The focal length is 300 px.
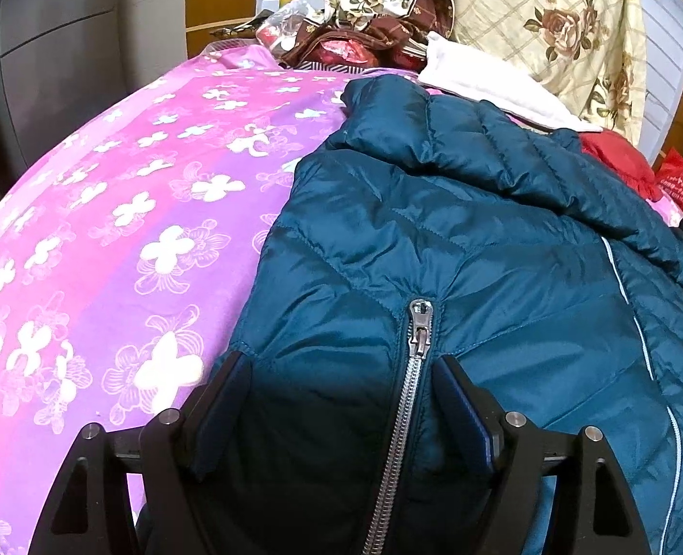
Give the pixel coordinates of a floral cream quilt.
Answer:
(548, 34)

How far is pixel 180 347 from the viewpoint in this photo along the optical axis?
127 millimetres

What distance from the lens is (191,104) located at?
353 millimetres

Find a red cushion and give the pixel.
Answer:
[615, 159]

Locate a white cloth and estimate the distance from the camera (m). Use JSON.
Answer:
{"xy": [490, 91], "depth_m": 0.466}

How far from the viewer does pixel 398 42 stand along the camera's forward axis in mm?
592

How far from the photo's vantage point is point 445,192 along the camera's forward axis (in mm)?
181

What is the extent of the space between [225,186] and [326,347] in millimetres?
167

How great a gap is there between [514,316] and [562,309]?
0.038 m

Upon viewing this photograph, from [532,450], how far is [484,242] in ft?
0.410

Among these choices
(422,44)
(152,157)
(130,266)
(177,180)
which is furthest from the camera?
(422,44)

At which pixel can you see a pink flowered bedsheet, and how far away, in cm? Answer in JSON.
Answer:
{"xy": [104, 241], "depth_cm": 17.1}

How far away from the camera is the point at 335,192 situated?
16.1cm

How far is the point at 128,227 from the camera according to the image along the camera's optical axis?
0.596 feet

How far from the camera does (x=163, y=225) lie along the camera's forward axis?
7.27 inches

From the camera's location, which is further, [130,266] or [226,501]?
[130,266]

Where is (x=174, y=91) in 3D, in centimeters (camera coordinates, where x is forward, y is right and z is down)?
(38.5, -29.2, -32.9)

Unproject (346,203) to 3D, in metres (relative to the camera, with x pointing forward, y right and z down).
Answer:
(0.156, 0.003, -0.040)

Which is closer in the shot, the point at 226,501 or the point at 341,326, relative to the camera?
the point at 226,501

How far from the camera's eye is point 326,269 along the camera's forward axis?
0.134 m

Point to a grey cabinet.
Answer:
[79,58]

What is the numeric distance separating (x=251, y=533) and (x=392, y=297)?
11.3 cm
